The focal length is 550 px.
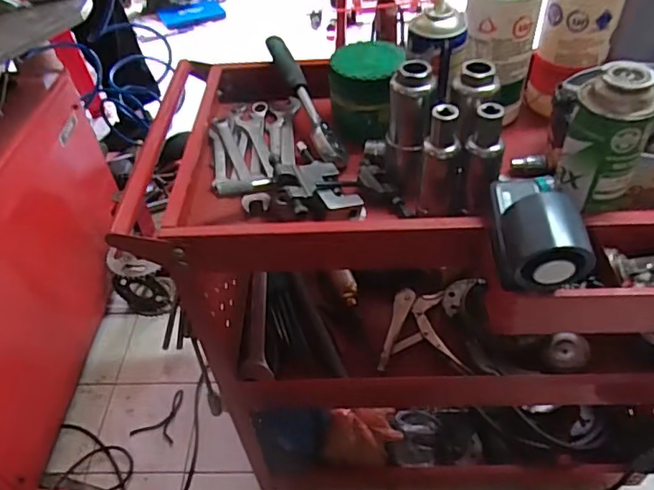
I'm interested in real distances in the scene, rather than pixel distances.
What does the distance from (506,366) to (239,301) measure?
415 mm

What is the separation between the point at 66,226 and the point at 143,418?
52.4cm

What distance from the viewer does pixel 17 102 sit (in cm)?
118.7

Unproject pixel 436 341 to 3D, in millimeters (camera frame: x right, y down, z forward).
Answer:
(167, 147, 837)

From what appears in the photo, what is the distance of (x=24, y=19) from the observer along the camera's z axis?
103.5 centimetres

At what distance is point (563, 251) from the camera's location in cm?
41.1

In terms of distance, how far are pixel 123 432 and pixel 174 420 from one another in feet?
0.360

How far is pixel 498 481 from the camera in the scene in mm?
992

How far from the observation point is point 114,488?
3.589 ft

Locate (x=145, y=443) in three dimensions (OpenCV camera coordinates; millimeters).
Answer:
(-385, 421, 1167)

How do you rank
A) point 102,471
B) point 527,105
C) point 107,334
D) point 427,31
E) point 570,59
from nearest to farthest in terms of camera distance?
point 427,31 → point 570,59 → point 527,105 → point 102,471 → point 107,334

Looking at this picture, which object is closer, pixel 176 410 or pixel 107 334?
pixel 176 410

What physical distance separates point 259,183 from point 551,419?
808 millimetres

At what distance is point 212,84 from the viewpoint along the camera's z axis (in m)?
0.764

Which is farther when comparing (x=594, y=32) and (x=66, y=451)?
(x=66, y=451)

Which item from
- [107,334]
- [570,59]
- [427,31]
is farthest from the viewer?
[107,334]

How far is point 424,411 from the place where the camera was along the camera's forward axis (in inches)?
41.67

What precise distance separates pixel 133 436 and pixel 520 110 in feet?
3.277

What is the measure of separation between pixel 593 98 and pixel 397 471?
2.358 ft

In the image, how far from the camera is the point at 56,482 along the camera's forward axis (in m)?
1.092

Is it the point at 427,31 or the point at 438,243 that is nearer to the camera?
the point at 427,31

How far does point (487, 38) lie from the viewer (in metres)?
0.646

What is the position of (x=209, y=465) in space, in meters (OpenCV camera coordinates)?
(-0.240, 0.451, 1.124)
